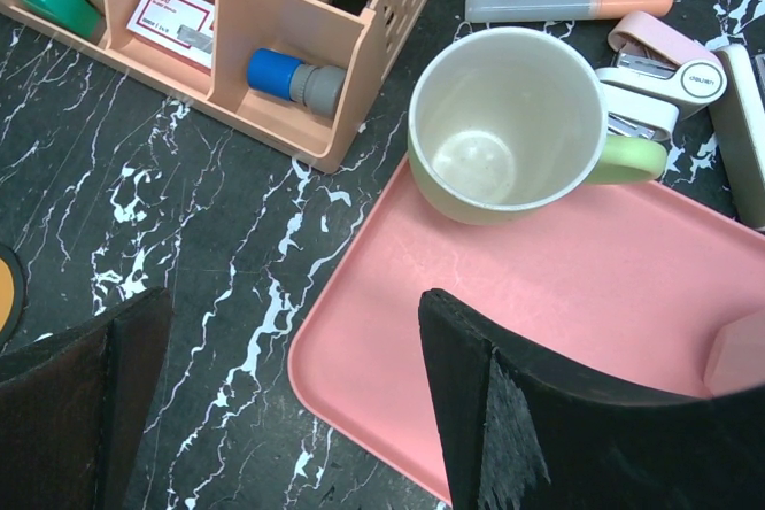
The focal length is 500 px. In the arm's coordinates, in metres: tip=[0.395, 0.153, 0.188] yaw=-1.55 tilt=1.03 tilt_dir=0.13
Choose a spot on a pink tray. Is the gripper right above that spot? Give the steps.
Pink tray: at (616, 277)
Going straight down, the gripper lands at: (351, 306)
Gap right in the image ≈ 0.157 m
Gap up in the image ≈ 0.015 m
Image right, in the arm's axes = (cos(yaw), sin(yaw)) = (cos(-1.55), sin(-1.55)) = (0.021, -1.000)
Image up, in the arm's axes = (-sin(yaw), cos(yaw)) = (1.000, 0.021)
Move = gap right · image right + gap up · image up = 0.157 · (0.021, -1.000) + 0.015 · (1.000, 0.021) = (0.018, -0.157) m
Target = tip + move = (0.395, 0.153) + (0.018, -0.157) = (0.413, -0.004) m
Length of the move = √(0.018² + (-0.157)²) = 0.158 m
Lined up (within 0.02 m)? 0.158 ≥ 0.02, so no
